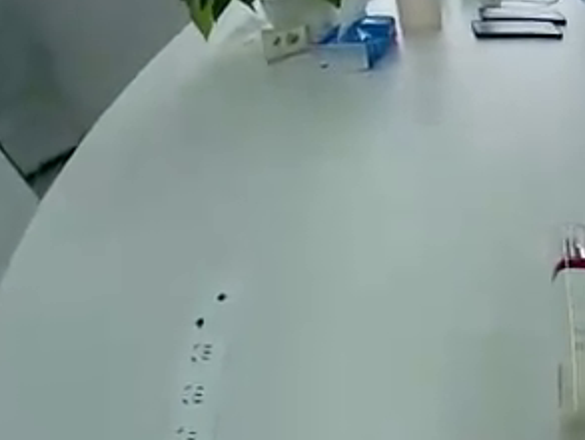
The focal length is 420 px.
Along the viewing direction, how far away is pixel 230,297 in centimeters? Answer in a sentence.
The distance between the camera and pixel 230,297 comes out to 41 centimetres.
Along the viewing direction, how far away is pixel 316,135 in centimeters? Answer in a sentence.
The distance between the camera and pixel 316,135 comes out to 55 centimetres.
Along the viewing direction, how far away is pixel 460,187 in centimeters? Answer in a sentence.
The distance between the camera and pixel 460,187 comes out to 40 centimetres.
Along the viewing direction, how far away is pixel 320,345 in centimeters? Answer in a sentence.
The distance between the camera and pixel 320,345 comes out to 34 centimetres.
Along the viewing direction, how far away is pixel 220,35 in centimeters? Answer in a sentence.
The distance between the camera and pixel 220,35 comes out to 109 centimetres.
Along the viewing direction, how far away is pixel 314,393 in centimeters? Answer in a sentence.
The distance between the camera and pixel 314,393 comes out to 31 centimetres.
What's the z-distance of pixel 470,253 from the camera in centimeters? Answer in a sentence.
Relative to the camera, pixel 470,253 sits at a depth of 35 centimetres.
